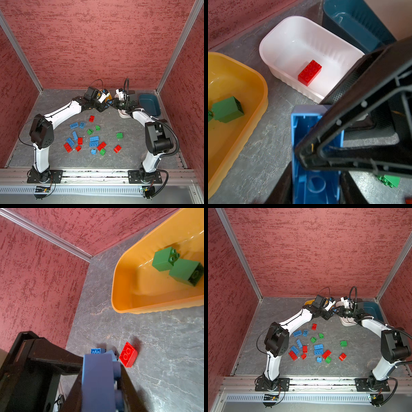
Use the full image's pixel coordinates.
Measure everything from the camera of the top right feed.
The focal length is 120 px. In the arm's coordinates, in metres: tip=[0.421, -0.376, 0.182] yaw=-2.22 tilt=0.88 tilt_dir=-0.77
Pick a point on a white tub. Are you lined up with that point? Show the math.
White tub: pixel (263, 44)
Spot straight below the gripper: (303, 159)
Offset right in the image ~ -0.098 m
Offset up in the image ~ 0.215 m
Image right, in the arm's axes = (cos(yaw), sin(yaw)) = (cos(-2.22), sin(-2.22)) = (-0.605, -0.797)
Image up, in the arm's axes = (-sin(yaw), cos(yaw)) = (0.797, -0.605)
Move = offset right * image right + offset up * image up = -0.098 * (-0.605, -0.797) + 0.215 * (0.797, -0.605) = (0.231, -0.052) m
Target = tip + move = (0.421, -0.376) + (0.231, -0.052) = (0.652, -0.428) m
Length of the move = sqrt(0.231**2 + (-0.052)**2) = 0.237 m
Lined up (within 0.02 m)? 0.237 >= 0.02, so no
